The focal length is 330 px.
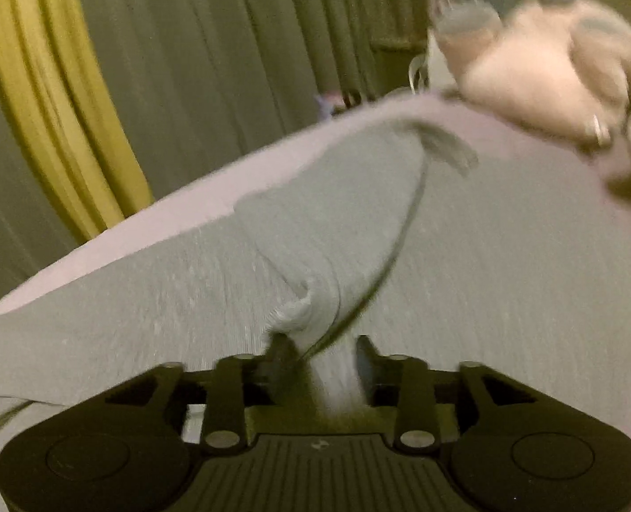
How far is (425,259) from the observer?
0.657ft

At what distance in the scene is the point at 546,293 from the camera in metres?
0.162

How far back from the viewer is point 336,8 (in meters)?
0.934

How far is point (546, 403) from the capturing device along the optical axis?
58 millimetres

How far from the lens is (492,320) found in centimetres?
15.8

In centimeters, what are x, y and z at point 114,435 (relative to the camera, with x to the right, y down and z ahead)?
(-4.1, 3.5, 5.1)

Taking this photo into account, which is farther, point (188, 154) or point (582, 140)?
point (188, 154)

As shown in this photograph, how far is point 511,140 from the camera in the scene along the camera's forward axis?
316 millimetres

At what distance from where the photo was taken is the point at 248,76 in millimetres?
956

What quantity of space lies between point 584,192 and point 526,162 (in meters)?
0.069

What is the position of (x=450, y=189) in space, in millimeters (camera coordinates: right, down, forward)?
(109, -55, 251)

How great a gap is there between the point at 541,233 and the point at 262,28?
1.054 m

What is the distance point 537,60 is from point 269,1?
3.016 ft

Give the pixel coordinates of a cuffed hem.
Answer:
(443, 143)

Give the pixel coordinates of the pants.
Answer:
(315, 306)

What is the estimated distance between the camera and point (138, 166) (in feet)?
2.997

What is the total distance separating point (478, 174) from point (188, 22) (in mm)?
979

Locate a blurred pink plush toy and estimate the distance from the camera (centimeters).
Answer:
(550,62), 26.6 centimeters

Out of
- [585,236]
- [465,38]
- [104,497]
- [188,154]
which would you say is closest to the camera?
[104,497]
